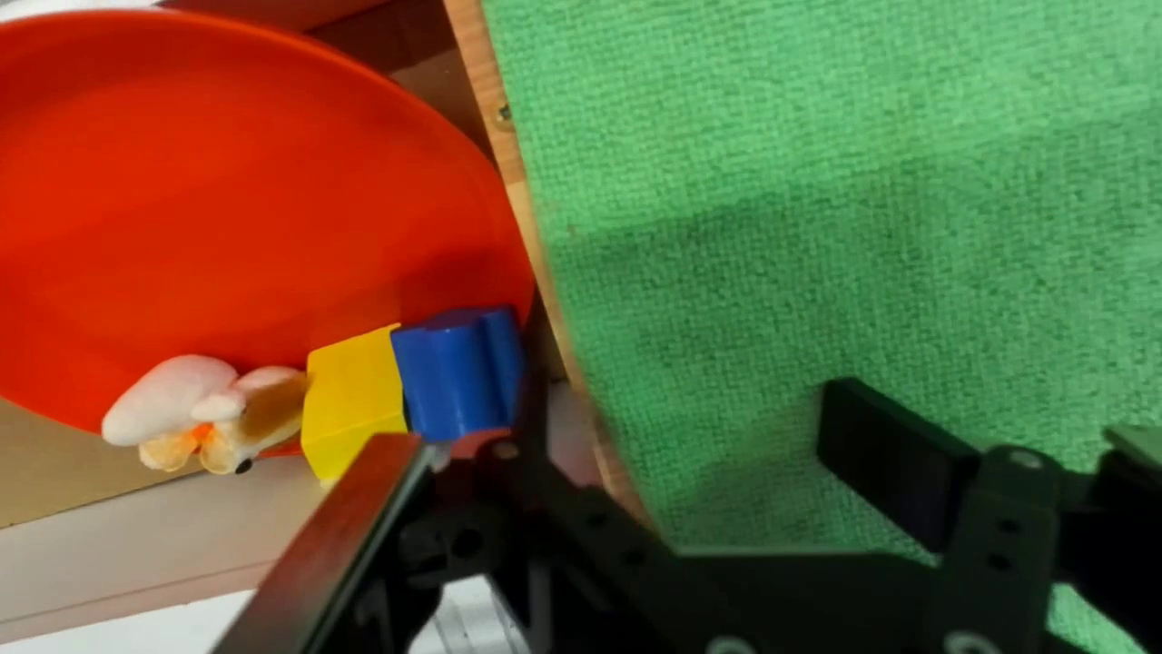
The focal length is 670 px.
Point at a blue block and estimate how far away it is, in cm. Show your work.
Position in the image: (457, 351)
Endpoints: (402, 386), (524, 360)
Span in pixels = sqrt((524 - 402)**2 + (386 - 360)**2) = 125 px
Actual span ~ 4.4 cm
Depth = focal length * actual span / span in pixels = 670 * 4.4 / 125 = 23.6 cm
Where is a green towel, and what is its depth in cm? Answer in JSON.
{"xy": [845, 178], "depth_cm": 14.5}
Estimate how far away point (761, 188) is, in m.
0.145
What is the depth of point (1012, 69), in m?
0.138
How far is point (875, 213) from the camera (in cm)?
14.6
